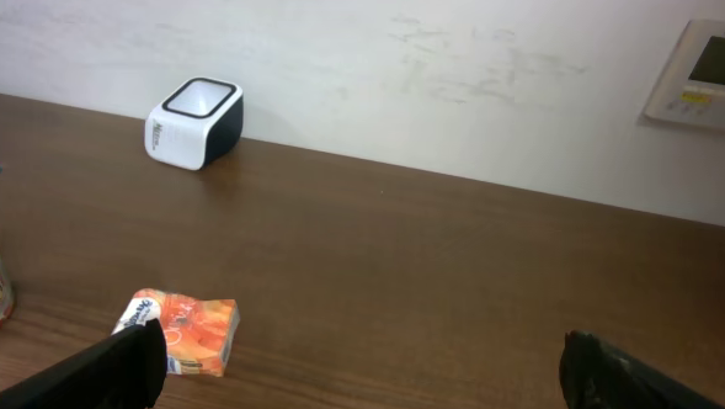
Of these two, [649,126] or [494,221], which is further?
[649,126]

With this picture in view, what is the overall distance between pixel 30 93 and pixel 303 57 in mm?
470

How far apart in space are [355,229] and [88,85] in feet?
1.683

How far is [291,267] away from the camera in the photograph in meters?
0.379

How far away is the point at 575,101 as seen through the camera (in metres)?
0.560

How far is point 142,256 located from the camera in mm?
360

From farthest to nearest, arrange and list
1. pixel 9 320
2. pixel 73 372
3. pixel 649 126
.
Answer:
pixel 649 126, pixel 9 320, pixel 73 372

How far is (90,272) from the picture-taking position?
1.093ft

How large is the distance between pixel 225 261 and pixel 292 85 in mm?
319

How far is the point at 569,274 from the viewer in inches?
17.35

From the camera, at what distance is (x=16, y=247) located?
0.346m

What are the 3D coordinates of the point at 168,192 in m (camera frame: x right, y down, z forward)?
(-0.228, -0.014, 0.462)

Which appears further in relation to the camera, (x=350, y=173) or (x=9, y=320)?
(x=350, y=173)

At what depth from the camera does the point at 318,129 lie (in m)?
0.620

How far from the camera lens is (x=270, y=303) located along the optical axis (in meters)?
0.335

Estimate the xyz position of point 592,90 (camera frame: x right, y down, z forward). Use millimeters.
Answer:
(315, -156, 550)

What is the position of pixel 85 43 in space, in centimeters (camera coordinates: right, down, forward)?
(-42.2, -24.5, 59.2)

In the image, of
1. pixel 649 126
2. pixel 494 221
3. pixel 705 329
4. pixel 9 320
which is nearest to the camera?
pixel 9 320

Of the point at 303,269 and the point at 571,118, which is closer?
the point at 303,269

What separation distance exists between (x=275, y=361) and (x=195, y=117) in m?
0.344

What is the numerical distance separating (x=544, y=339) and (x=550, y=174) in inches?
13.36

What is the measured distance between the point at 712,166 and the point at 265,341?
2.176 feet

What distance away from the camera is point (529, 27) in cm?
52.2
